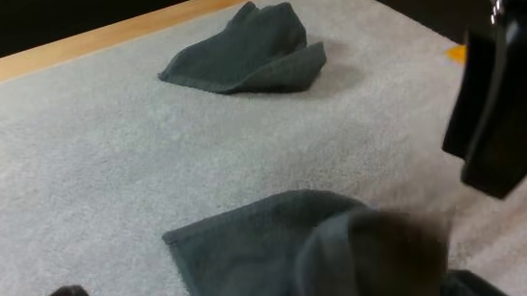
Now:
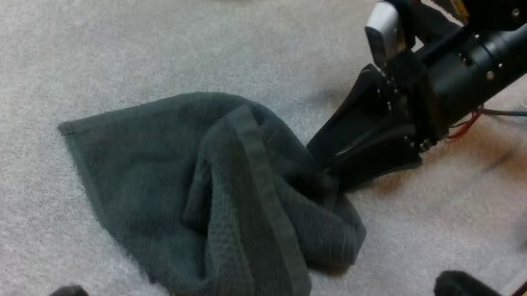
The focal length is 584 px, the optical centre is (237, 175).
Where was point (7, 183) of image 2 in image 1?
[120, 294]
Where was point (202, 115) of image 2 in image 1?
[294, 213]
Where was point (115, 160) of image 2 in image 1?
[216, 265]
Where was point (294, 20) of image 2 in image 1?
[377, 110]
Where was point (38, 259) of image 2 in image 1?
out of view
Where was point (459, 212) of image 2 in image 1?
out of view
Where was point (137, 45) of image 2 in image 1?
[228, 152]
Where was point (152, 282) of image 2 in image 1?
out of view
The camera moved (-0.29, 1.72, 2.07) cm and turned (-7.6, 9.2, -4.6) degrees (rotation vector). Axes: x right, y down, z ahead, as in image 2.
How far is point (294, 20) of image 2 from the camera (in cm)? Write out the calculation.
In image 1: (377, 110)
Lens distortion: small
Corrected for the turn = (377, 110) rotated by (7.6, -9.2, 4.6) degrees = (291, 40)
Parallax in y = 40 - 20 = 20 px
Pixels from centre = 40 - 175 = -135 px
Depth = (focal length * move down - pixels from centre * move ahead) / parallax = (584 * 1.72 - (-135) * 2.07) / 20 = (1004.48 - (-279.45)) / 20 = 1283.93 / 20 = 64.2 cm
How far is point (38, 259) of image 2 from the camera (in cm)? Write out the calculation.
In image 1: out of view, so can't triangulate
Depth by eye ~ 41.0 cm
